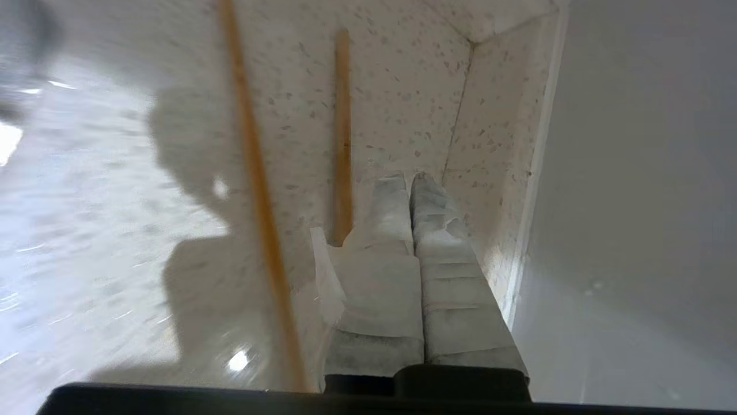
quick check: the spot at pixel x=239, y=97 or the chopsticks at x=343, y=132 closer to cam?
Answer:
The spot at pixel x=239, y=97
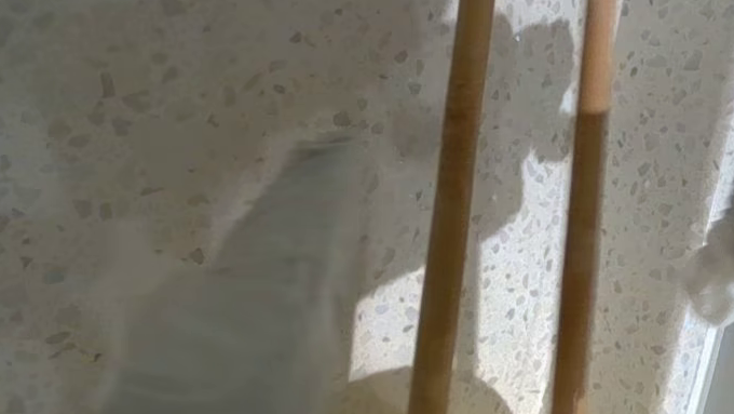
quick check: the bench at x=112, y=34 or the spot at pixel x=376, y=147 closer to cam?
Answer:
The bench at x=112, y=34
